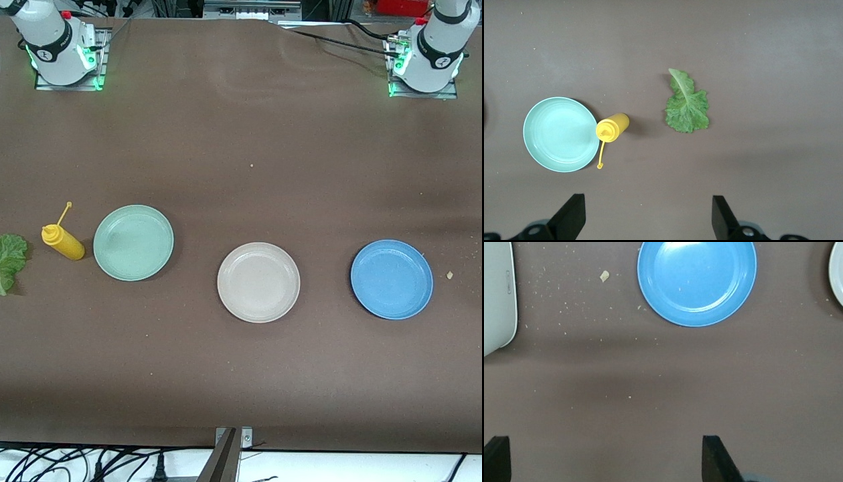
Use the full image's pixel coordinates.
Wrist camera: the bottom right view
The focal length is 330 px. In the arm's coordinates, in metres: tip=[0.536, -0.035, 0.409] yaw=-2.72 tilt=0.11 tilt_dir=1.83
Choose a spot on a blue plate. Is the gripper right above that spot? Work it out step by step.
Blue plate: pixel (697, 265)
Where the gripper would land: (626, 307)
Error right in the picture ≈ 0.121 m
Error up in the picture ≈ 0.070 m
Picture right, in the arm's axes = (cos(yaw), sin(yaw)) = (cos(-2.72), sin(-2.72)) = (-0.912, -0.409)
Picture up, in the arm's axes = (-sin(yaw), cos(yaw)) = (0.409, -0.912)
Move = error right · picture right + error up · picture up = 0.121 · (-0.912, -0.409) + 0.070 · (0.409, -0.912) = (-0.082, -0.113) m
Target = tip + move = (0.536, -0.035) + (-0.082, -0.113) = (0.454, -0.148) m
Length of the move = √((-0.082)² + (-0.113)²) = 0.140 m
Lined up (within 0.02 m)? 0.140 ≥ 0.02, so no
